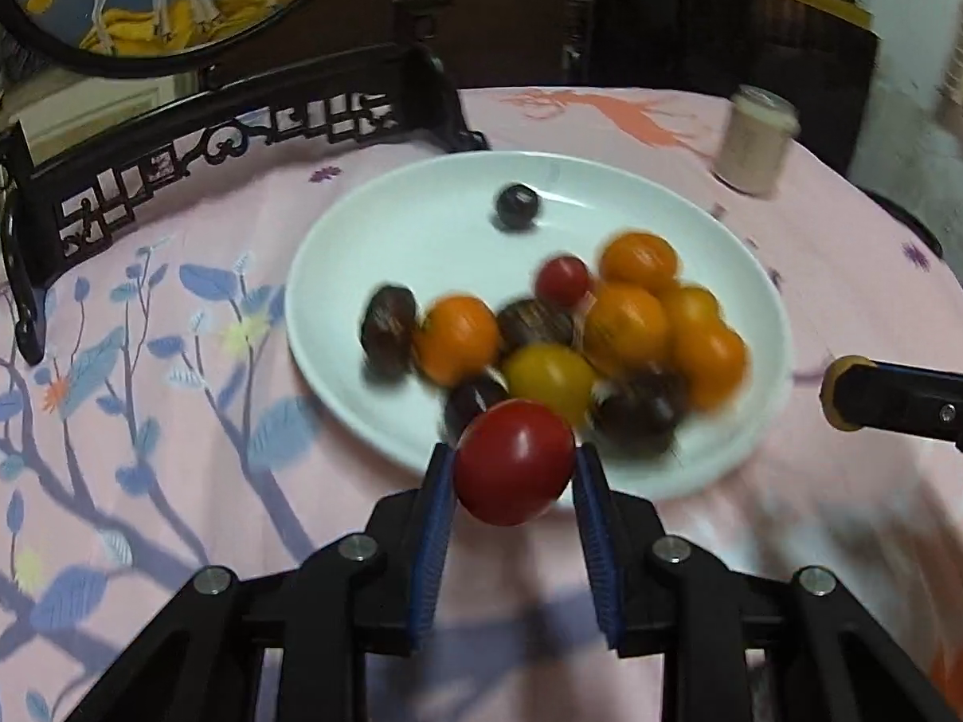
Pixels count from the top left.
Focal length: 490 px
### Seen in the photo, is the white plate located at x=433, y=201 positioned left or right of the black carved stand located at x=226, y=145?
Right.

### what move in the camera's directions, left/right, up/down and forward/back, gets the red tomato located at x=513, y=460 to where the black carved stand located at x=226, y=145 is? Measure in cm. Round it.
21 cm to the left / 17 cm up / 20 cm forward.

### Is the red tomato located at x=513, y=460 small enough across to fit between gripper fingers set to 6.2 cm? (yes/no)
Yes.

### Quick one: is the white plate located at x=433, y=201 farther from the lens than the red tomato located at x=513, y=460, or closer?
Farther.

